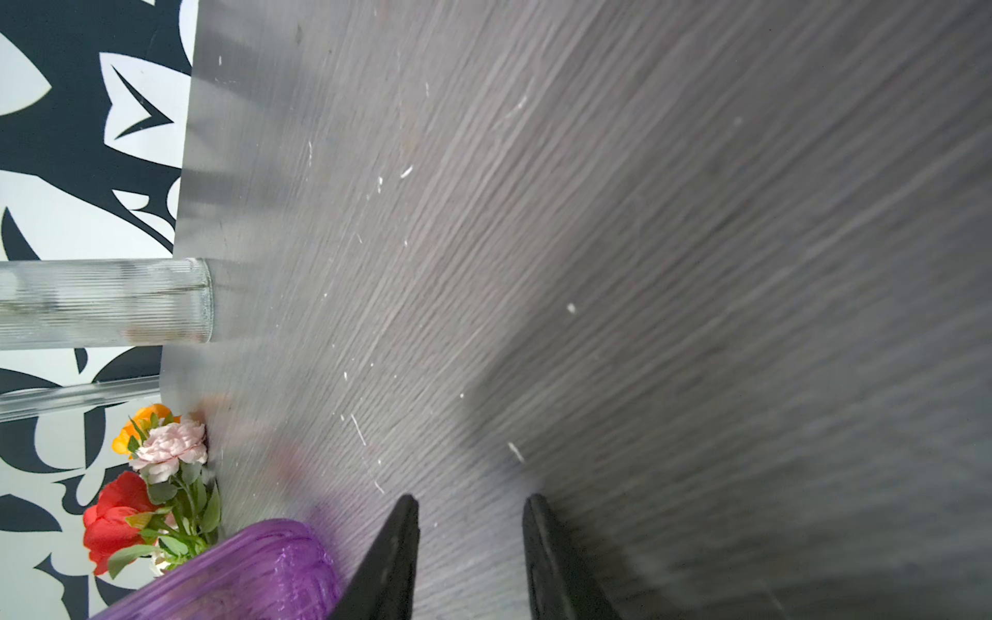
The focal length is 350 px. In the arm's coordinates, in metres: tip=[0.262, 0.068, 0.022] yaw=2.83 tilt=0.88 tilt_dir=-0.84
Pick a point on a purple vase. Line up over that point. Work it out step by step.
Purple vase: pixel (266, 575)
Going straight down, the gripper lands at: (506, 490)
Offset right in the image: about -0.128 m
Offset up in the image: about -0.079 m
Image right, in the arm's axes = (cos(yaw), sin(yaw)) = (cos(2.83), sin(2.83)) = (-0.952, 0.307)
Image up, in the arm's axes = (-sin(yaw), cos(yaw)) = (-0.307, -0.952)
Move = offset right * image right + offset up * image up = -0.128 * (-0.952, 0.307) + (-0.079) * (-0.307, -0.952) = (0.146, 0.036) m
Goal = tip + move = (0.262, 0.068) + (0.146, 0.036) = (0.408, 0.104) m
Distance to move = sqrt(0.146^2 + 0.036^2) = 0.150 m
Lined up to begin with (within 0.02 m)? 0.150 >= 0.02, so no
